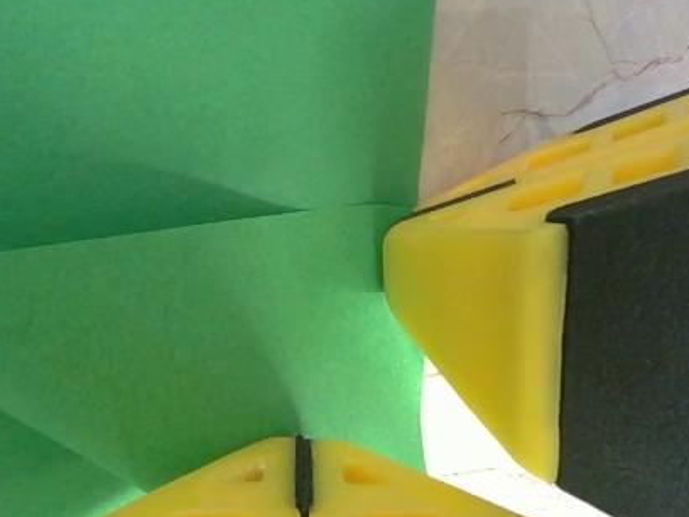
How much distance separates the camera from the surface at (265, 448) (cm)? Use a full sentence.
Measured from the camera, the surface at (265, 448) is 8.6 cm away.
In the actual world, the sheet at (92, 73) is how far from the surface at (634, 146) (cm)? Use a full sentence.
Measured in 3D, the distance from the sheet at (92, 73) to the surface at (634, 146) is 7.3 cm.
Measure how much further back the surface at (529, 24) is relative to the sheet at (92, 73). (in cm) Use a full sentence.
In this image, the surface at (529, 24) is behind the sheet at (92, 73) by roughly 4.2 cm.
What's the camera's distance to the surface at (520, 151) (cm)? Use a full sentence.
The photo places the surface at (520, 151) at a depth of 12.6 cm.
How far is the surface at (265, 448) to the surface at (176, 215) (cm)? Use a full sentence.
A string stretched from the surface at (265, 448) to the surface at (176, 215) would measure 3.3 cm.
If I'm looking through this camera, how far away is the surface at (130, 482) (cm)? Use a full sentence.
From the lens, the surface at (130, 482) is about 9.3 cm away.
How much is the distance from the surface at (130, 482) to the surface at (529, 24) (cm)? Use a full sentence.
The surface at (130, 482) and the surface at (529, 24) are 10.0 cm apart.
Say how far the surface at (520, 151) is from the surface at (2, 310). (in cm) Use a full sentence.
The surface at (2, 310) lies at a distance from the surface at (520, 151) of about 9.3 cm.
